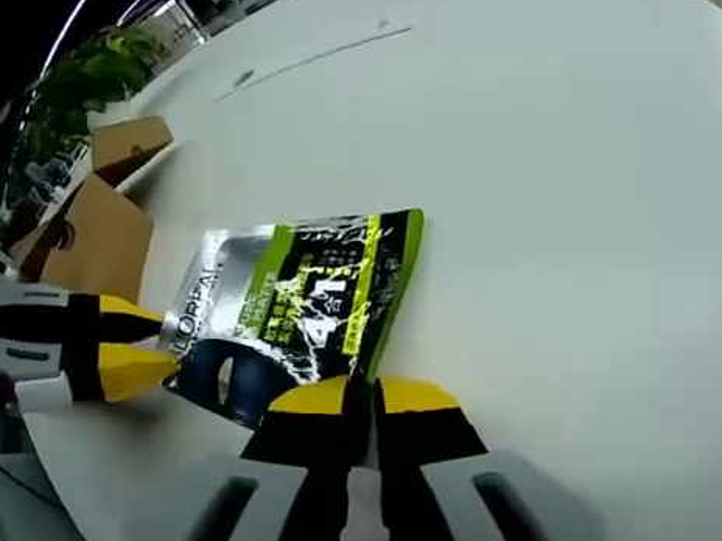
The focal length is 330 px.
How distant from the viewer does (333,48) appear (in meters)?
0.307

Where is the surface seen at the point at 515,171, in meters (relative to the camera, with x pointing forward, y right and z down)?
(0.150, 0.080, -0.049)

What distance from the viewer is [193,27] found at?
3836 mm

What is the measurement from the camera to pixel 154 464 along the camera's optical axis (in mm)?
155

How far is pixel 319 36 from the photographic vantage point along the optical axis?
35.0 centimetres

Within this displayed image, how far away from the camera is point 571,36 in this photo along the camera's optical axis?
0.175 m

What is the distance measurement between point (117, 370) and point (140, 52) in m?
0.740

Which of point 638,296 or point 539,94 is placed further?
point 539,94

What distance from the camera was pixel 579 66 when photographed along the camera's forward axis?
160 millimetres

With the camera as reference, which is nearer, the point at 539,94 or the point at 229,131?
the point at 539,94

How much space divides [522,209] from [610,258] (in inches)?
1.95

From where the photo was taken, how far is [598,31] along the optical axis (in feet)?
0.544

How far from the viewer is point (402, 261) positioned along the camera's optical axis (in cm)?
14.7

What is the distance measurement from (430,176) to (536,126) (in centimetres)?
7.1

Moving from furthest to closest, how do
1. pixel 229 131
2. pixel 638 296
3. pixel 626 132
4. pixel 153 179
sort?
pixel 153 179
pixel 229 131
pixel 626 132
pixel 638 296

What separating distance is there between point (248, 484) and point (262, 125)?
0.298 m

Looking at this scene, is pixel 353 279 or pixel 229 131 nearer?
pixel 353 279

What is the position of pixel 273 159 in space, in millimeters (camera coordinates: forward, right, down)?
(241, -70, -87)

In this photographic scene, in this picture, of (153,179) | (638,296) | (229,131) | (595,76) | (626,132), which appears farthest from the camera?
(153,179)

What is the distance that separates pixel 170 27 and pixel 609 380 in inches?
259.25

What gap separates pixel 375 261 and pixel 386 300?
0.068 ft

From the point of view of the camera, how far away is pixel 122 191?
0.401 meters

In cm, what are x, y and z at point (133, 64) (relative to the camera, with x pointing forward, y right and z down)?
(45.9, -48.4, -41.3)
